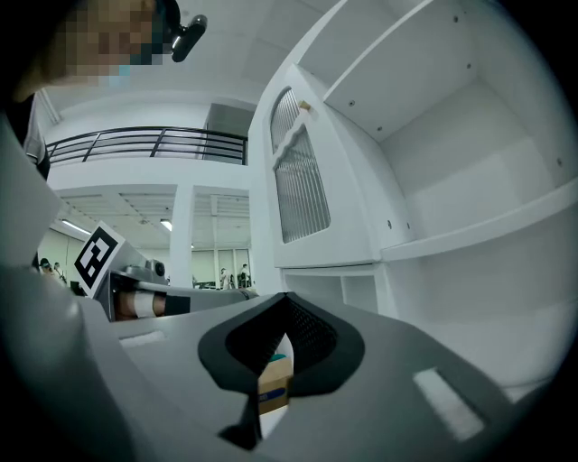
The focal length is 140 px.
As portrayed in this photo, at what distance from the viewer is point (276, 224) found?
388 mm

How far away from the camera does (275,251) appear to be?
0.387 m

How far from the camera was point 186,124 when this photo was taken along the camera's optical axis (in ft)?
5.989

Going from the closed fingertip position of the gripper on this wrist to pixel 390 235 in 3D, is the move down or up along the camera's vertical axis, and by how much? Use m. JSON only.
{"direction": "up", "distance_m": 0.043}

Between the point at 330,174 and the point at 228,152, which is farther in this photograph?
the point at 228,152

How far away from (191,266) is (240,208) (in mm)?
1528

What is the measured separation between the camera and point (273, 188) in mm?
414

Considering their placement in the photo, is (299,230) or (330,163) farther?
(299,230)

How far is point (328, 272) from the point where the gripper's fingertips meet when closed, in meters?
0.149

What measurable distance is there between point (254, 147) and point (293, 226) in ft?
5.831

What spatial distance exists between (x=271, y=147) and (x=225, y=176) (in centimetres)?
160.8

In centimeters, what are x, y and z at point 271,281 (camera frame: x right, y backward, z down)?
(-14.2, -104.1, 41.2)

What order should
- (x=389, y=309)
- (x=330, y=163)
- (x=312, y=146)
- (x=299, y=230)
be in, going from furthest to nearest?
(x=299, y=230)
(x=312, y=146)
(x=330, y=163)
(x=389, y=309)

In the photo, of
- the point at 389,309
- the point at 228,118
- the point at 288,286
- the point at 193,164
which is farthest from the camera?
the point at 228,118

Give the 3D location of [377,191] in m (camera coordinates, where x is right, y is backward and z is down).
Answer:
(0.146, -0.198, -0.062)

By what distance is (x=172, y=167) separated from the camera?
1.381 meters

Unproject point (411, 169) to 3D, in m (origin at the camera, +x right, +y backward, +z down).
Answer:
(0.316, -0.266, -0.156)

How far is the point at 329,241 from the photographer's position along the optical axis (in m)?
0.211

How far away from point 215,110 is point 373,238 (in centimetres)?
417.7

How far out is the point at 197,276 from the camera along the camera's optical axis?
440.7cm

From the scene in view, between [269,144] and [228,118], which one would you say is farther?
[228,118]

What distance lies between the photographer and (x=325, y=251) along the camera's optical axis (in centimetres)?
21.7

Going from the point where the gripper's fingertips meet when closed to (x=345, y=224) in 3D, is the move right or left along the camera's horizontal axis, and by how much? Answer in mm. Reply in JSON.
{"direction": "right", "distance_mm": 86}

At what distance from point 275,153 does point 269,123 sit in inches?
7.90

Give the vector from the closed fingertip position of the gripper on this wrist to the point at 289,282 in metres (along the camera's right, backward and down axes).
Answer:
(0.008, -0.263, 0.098)

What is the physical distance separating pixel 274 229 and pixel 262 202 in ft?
3.000

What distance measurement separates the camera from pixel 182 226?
4.344ft
